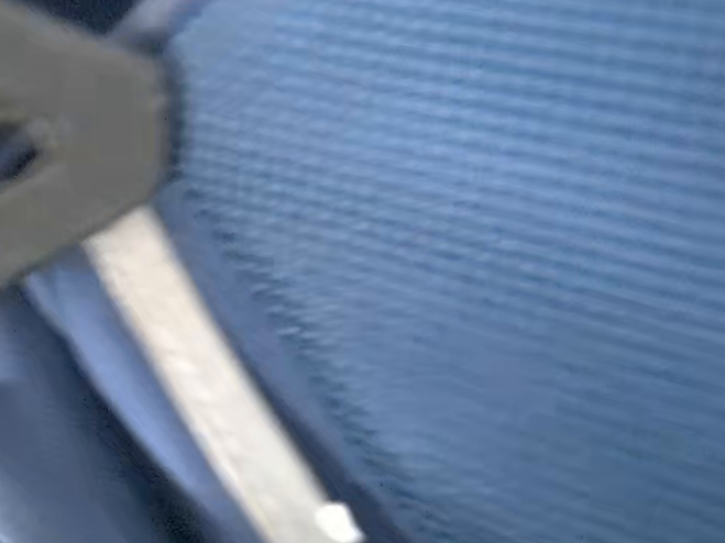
**How far back from the lens is point (689, 318)?
1: 0.074 meters
2: 0.161 meters**
1

**What distance separates point (129, 180) from the camera?
1: 0.079 meters
2: 0.136 meters**
1

**Work out how far point (612, 147) is from point (416, 190).**
0.016 meters

**i need the depth for point (612, 147)
1: 0.044 meters
2: 0.073 meters**
2

**What depth would a depth sensor at the camera report for point (416, 190)?
1: 0.047 meters
2: 0.029 meters
3: 0.075 meters**
3

**Along the viewing direction, how far away is point (506, 97)?
1: 0.073 meters
2: 0.033 meters**
1

**Between point (514, 220) and point (689, 318), what's the distance?**
0.016 meters

